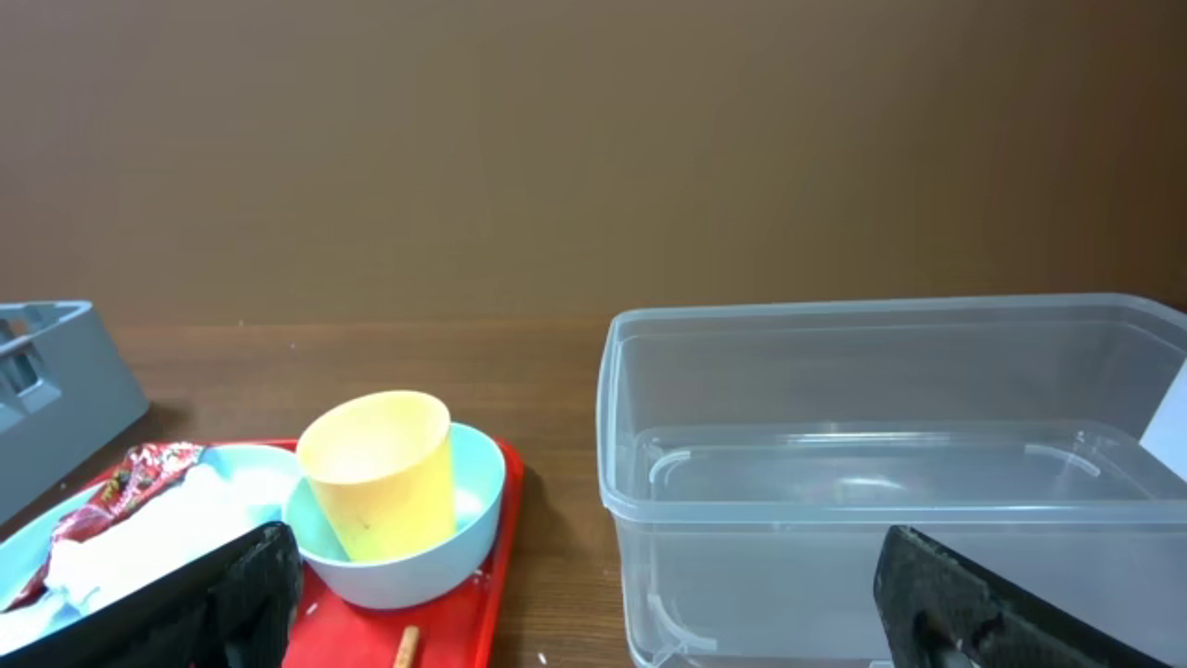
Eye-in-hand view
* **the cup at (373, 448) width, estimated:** 2.5 inches.
